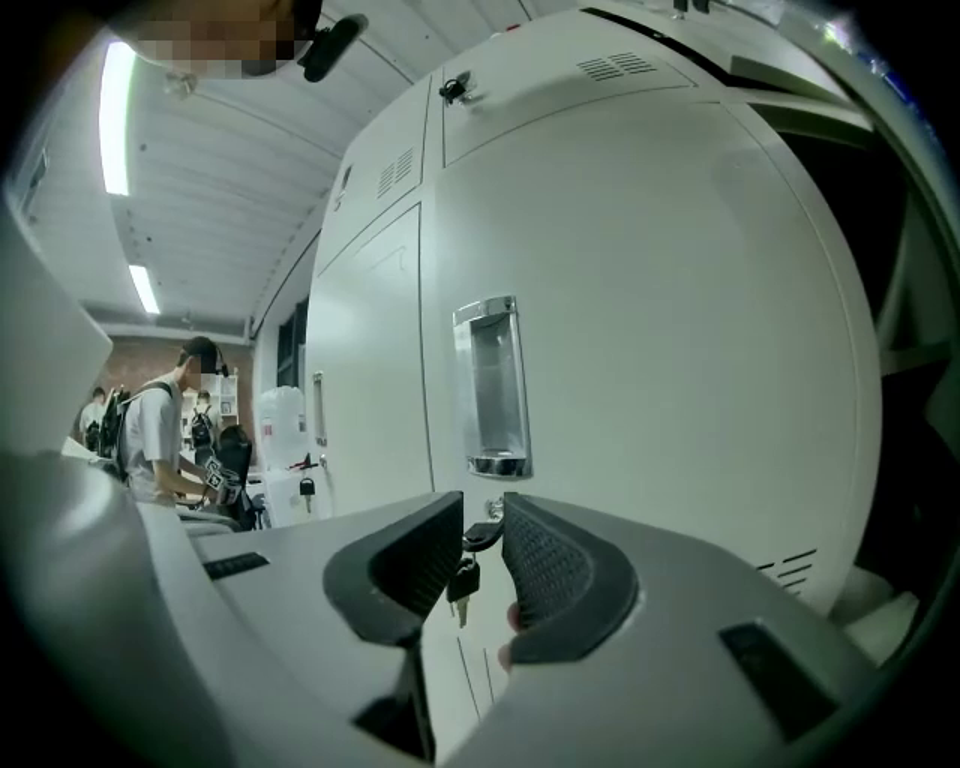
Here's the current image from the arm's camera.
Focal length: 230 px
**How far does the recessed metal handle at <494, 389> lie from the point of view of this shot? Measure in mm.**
143 millimeters

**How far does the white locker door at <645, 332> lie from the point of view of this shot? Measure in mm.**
99 millimeters

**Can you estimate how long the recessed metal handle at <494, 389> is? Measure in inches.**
4.6 inches

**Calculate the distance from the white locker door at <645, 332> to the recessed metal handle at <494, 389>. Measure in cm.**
9.2 centimeters

